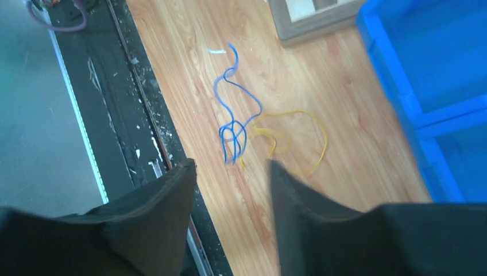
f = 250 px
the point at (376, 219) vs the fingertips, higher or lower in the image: lower
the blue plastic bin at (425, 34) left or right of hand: right
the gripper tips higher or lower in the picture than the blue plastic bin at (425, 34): lower
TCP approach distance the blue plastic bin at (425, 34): 22 centimeters
